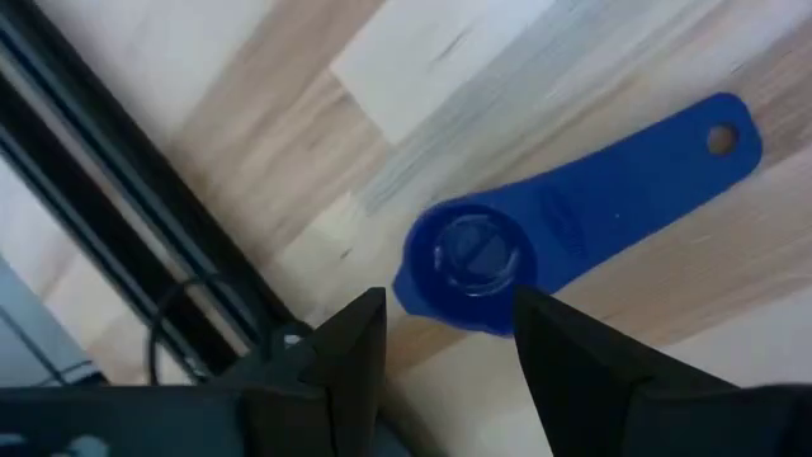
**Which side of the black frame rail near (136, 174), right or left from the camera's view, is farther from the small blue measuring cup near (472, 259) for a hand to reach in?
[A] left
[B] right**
[A] left

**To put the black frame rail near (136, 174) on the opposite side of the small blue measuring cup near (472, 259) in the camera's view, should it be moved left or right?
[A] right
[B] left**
[A] right

